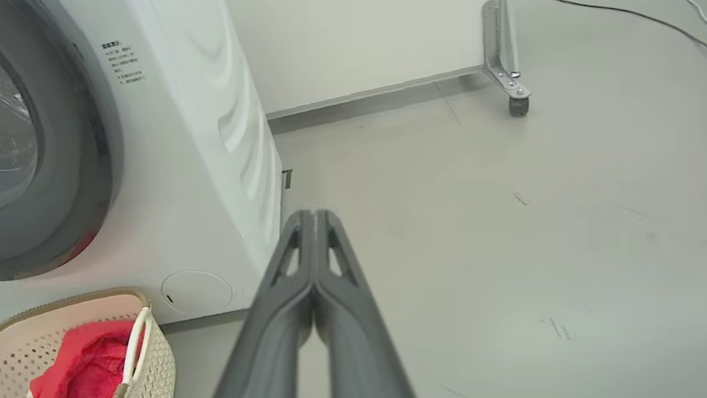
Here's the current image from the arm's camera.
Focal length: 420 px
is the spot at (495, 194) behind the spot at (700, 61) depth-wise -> no
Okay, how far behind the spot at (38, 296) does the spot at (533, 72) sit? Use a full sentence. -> From the viewpoint, the spot at (533, 72) is farther than the spot at (38, 296) by approximately 562 millimetres.
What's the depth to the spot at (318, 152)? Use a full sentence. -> From the viewpoint of this photo, the spot at (318, 152) is 1015 millimetres away.
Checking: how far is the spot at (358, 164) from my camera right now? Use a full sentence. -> In this image, the depth of the spot at (358, 164) is roughly 943 millimetres.
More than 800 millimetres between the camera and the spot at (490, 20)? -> yes
